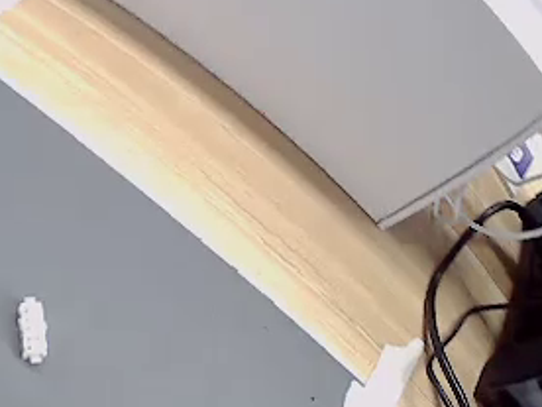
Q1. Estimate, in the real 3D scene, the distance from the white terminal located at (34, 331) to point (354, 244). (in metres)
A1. 0.200

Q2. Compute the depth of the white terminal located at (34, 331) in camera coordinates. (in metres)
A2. 0.234

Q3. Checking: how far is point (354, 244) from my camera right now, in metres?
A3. 0.349

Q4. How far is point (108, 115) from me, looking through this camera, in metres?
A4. 0.310

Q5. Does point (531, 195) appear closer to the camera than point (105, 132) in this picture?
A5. no

